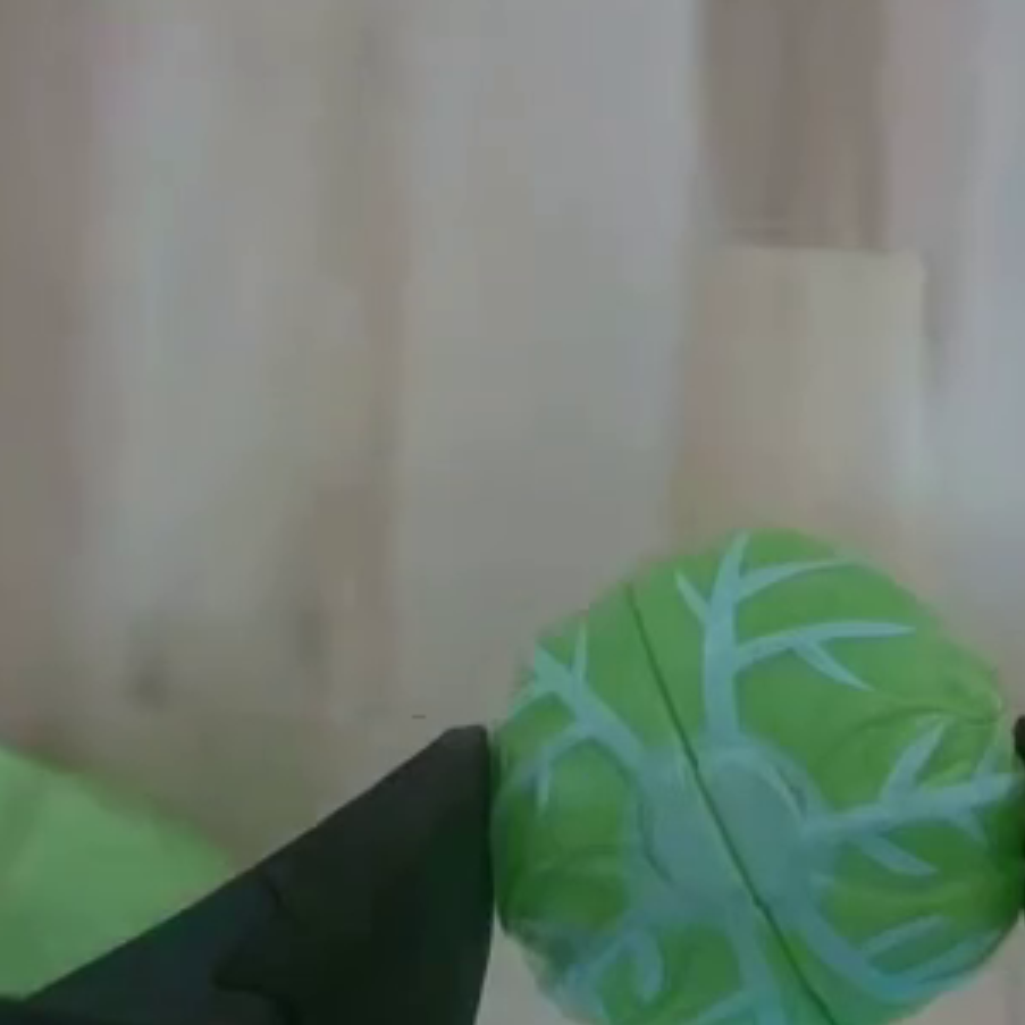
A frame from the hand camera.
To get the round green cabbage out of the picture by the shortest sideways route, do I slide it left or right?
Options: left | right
right

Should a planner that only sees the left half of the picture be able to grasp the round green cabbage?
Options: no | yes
no

